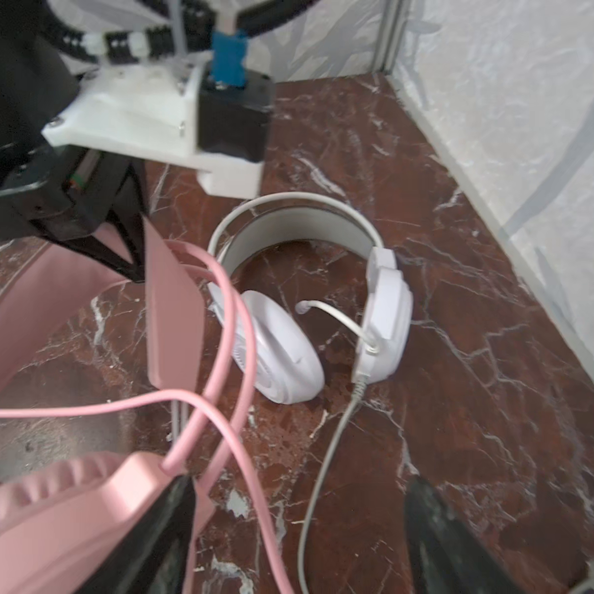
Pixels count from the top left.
Operator: Dragging both straight at the camera, does the white headphones near (289, 380) reach it after the pink headset near (45, 543)?
Robot: yes
Operator: Tap the pink headset near (45, 543) on its side farthest from the white headphones near (289, 380). Does it scoot left or right as the camera sees it?
Robot: right
Operator: To decrease the gap between the pink headset near (45, 543) and the white headphones near (289, 380) by moving only the pink headset near (45, 543), do I sweep it left or right in the image?
Robot: right
